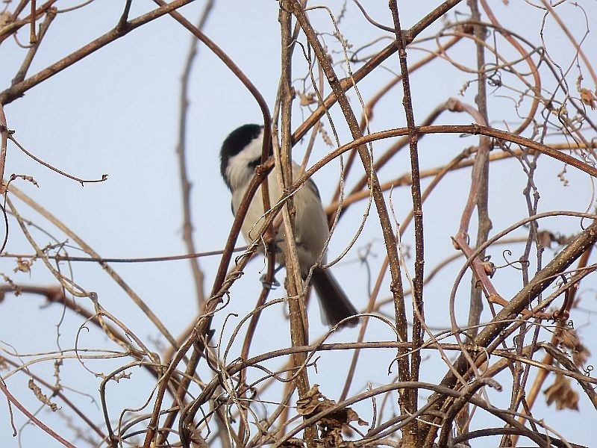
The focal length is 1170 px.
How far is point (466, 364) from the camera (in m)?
0.30
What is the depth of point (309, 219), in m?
0.52
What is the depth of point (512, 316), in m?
0.29
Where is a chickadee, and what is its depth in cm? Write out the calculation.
Position in the image: (305, 216)
Edge pixels: (230, 134), (353, 323)
Apparent span = √((353 - 230)² + (323 - 134)²) = 225 px
True span ≈ 10.5 cm
Depth = focal length · true span / apparent span = 1170 · 10.5 / 225 = 54.6 cm
